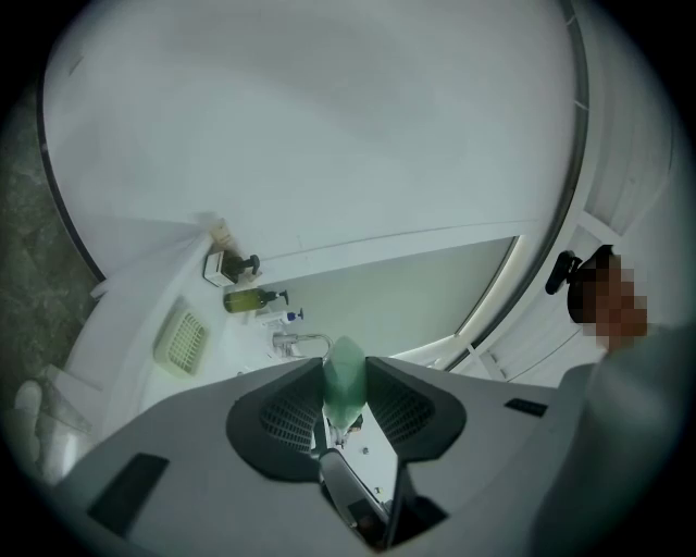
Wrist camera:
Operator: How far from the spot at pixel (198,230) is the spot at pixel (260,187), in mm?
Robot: 213 millimetres
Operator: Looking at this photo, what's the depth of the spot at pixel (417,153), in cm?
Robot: 36.4 centimetres
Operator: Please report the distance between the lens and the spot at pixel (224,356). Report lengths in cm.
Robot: 35.6 centimetres
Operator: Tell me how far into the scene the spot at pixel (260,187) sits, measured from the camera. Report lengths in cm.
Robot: 34.3 centimetres
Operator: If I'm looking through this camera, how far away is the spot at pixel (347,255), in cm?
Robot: 53.2 centimetres
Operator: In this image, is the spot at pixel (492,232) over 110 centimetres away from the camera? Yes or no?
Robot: No
